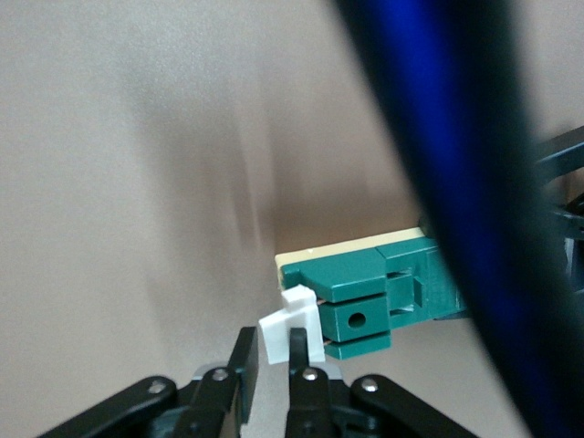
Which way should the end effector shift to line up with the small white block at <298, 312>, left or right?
right

